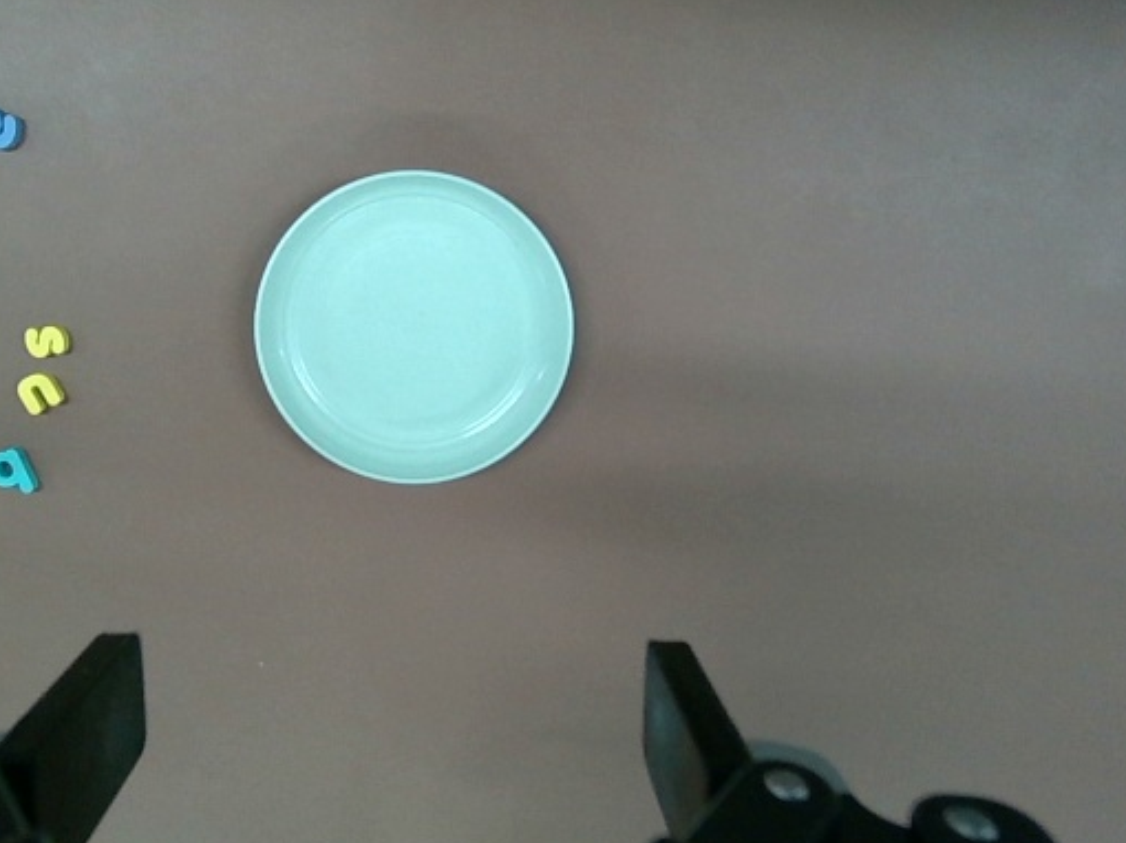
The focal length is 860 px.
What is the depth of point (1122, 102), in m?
0.55
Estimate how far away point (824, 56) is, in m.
0.54
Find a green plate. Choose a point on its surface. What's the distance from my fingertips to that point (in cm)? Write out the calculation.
Where the fingertips would meet: pixel (401, 658), depth: about 16.4 cm
Green plate: pixel (413, 329), depth: about 55.5 cm
Forward = object depth - fingertip depth = 55.5 - 16.4 = 39.1 cm
Right of the fingertips: about -1.8 cm
Down from the fingertips: about -7.1 cm
Distance = sqrt(forward^2 + right^2 + down^2) = sqrt(39.1^2 + (-1.8)^2 + (-7.1)^2) = 39.8 cm
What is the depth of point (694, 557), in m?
0.59
